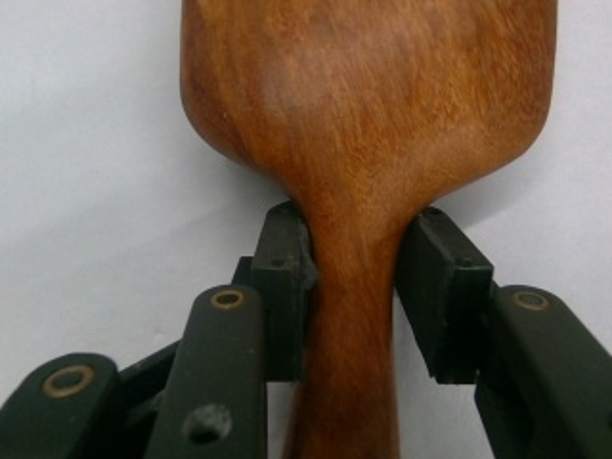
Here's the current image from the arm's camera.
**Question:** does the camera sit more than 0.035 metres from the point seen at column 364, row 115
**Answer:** Yes

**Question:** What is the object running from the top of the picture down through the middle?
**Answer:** It is a brown wooden utensil with a wide, flat end and a narrow handle, like a spatula.

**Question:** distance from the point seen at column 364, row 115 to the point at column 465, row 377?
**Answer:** 0.051 metres

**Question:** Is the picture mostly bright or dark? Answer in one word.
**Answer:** Bright

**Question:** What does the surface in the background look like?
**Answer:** a plain, whitish surface

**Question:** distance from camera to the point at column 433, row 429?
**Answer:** 0.106 metres

